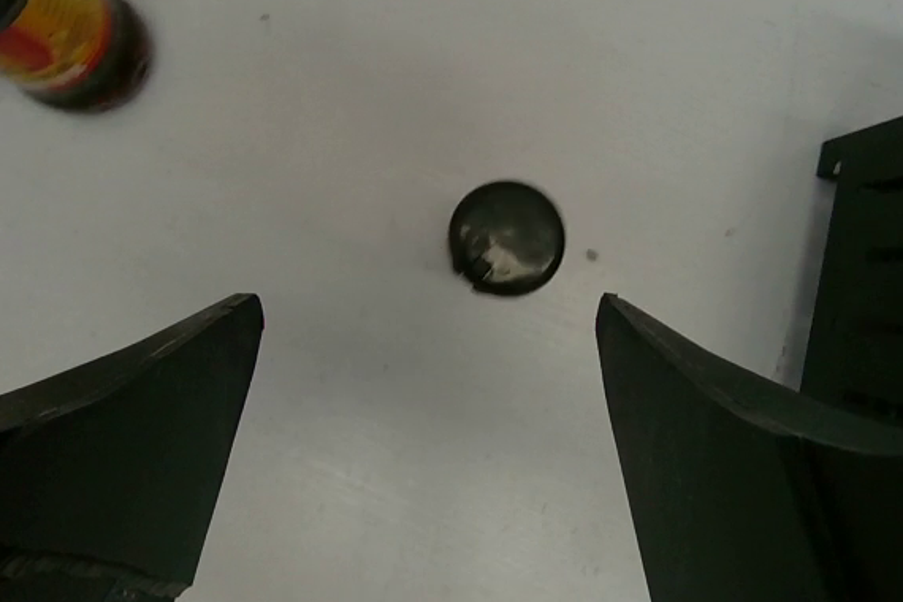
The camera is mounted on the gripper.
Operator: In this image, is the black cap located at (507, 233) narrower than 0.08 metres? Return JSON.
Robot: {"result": true}
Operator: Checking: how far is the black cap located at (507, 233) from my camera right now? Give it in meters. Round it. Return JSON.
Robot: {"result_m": 0.21}
